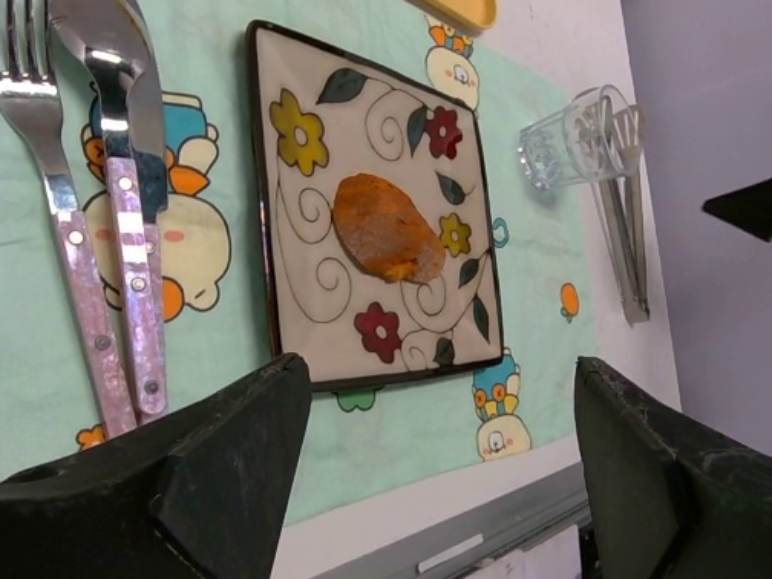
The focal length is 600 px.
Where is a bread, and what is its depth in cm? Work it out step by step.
Location: (382, 228)
Opposite edges: (344, 179), (421, 282)
Size in pixels = √((421 − 344)² + (282 − 179)²) = 129 px
True size ≈ 8.5 cm
Distance = focal length × true size ÷ size in pixels = 600 × 8.5 ÷ 129 = 39.5 cm
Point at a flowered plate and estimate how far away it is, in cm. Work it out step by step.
Location: (337, 117)
Opposite edges: (362, 58), (391, 382)
Size in pixels = √((391 − 362)² + (382 − 58)²) = 325 px
True size ≈ 21.1 cm
Distance = focal length × true size ÷ size in pixels = 600 × 21.1 ÷ 325 = 39.0 cm
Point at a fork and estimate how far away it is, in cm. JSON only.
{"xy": [28, 94], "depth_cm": 25.1}
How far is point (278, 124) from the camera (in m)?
0.34
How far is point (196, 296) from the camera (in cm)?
30.1
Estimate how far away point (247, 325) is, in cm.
32.1
